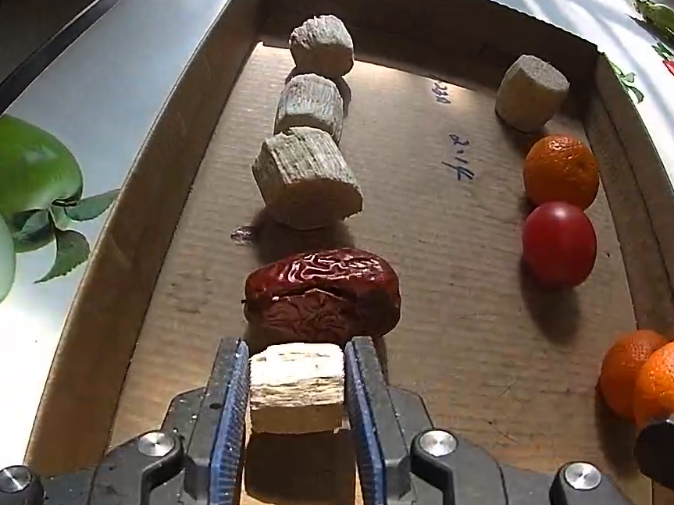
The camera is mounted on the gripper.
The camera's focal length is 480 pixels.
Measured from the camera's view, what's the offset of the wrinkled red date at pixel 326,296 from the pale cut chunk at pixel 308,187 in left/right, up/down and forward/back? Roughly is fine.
right 0 cm, down 3 cm, back 2 cm
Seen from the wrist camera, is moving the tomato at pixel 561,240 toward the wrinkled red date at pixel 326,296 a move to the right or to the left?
left
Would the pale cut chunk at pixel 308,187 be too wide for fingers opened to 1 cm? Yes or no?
yes
